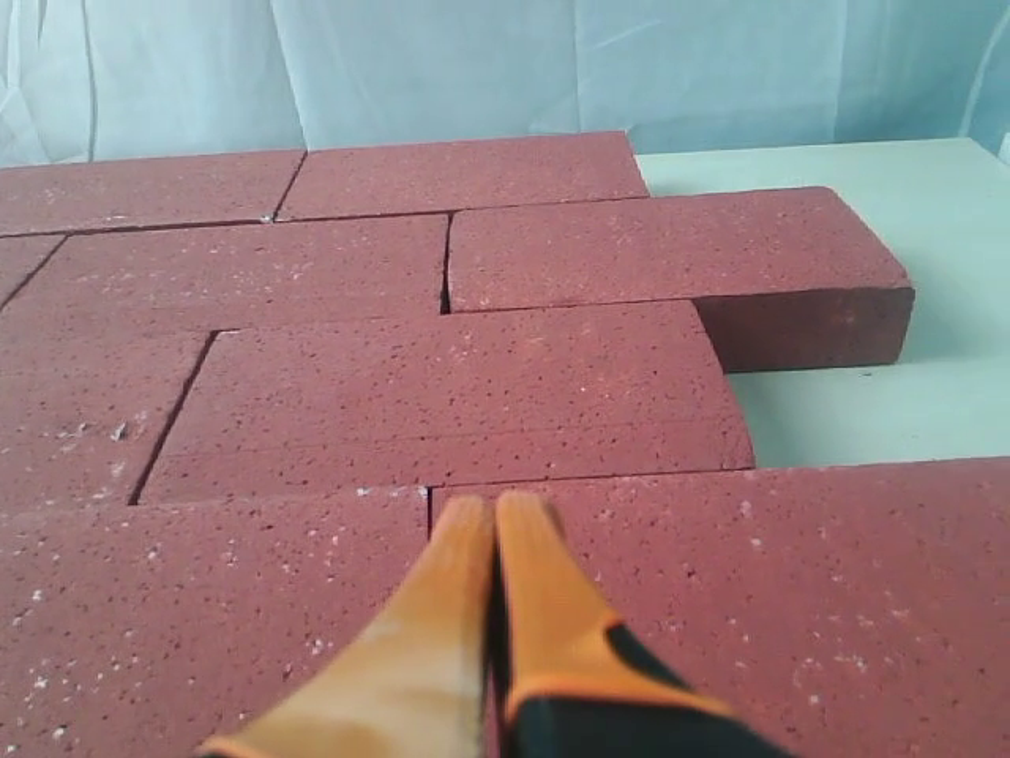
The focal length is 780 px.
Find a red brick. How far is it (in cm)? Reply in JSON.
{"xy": [559, 394], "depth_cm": 33.2}
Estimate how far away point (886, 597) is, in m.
0.235
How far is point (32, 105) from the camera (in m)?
0.682
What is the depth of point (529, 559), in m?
0.094
